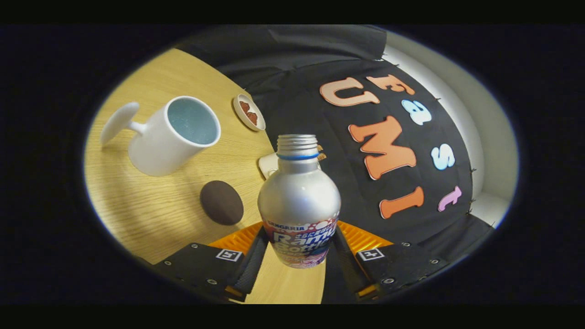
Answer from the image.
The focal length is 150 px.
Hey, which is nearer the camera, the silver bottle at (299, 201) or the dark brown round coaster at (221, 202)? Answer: silver bottle
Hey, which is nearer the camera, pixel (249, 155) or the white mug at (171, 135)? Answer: white mug at (171, 135)
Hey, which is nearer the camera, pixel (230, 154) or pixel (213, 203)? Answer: pixel (213, 203)
